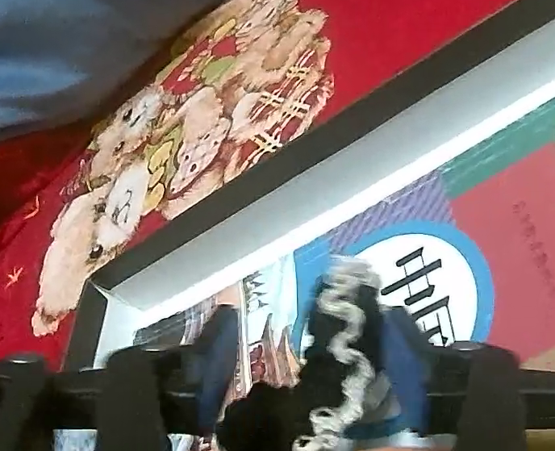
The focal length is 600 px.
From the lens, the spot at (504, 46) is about 20.9 cm away.
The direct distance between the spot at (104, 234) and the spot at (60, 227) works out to 7.7 cm.
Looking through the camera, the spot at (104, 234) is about 43.2 cm away.
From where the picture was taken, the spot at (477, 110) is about 22.2 cm away.
